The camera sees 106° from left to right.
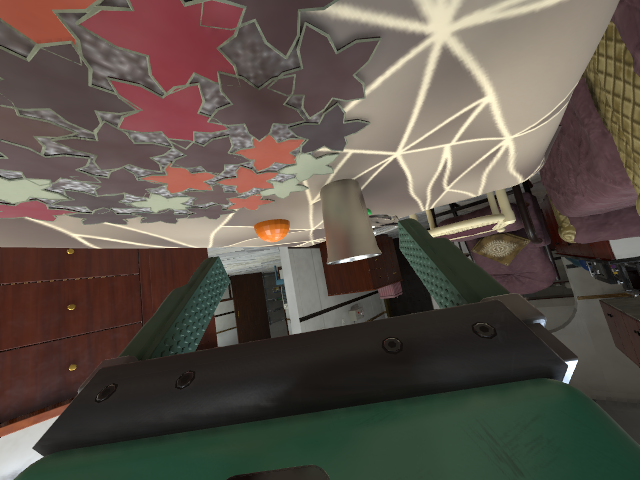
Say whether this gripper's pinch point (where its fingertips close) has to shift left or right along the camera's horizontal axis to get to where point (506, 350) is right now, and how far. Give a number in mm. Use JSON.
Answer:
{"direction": "right", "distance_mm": 45}

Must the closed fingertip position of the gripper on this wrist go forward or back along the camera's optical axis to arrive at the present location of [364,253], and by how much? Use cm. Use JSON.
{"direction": "forward", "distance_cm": 13.1}

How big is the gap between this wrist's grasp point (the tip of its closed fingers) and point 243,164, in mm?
126

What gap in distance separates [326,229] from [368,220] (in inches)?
2.14

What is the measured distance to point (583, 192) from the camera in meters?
1.01

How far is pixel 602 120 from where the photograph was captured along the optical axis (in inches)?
29.54

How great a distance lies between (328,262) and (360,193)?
98mm

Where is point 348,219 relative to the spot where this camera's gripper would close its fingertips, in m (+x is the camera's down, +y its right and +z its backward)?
(-0.033, 0.041, -0.142)

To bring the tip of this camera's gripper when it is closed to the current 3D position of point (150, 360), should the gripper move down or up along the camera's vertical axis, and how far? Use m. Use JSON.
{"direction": "down", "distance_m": 0.026}

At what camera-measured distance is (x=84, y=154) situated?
0.17m

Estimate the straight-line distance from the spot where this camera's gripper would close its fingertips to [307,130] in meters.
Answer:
0.10

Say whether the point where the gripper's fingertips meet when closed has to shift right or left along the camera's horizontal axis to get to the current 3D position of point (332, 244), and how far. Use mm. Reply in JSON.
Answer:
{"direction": "right", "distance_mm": 22}

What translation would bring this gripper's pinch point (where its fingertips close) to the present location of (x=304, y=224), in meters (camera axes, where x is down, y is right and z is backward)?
(-0.040, -0.026, -0.358)

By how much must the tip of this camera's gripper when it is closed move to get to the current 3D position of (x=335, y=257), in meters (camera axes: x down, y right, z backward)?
(0.014, 0.025, -0.141)

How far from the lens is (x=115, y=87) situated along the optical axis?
0.414ft

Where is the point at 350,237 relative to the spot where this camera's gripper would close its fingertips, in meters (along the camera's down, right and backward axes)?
(-0.011, 0.043, -0.137)

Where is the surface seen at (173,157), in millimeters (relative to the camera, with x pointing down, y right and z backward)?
(-67, -119, -197)

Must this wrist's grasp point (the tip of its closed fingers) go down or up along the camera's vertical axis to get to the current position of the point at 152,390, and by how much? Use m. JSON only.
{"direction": "down", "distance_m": 0.028}

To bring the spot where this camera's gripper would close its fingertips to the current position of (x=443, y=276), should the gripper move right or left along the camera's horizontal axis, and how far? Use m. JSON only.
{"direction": "right", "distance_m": 0.055}

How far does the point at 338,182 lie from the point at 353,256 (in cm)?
9.6
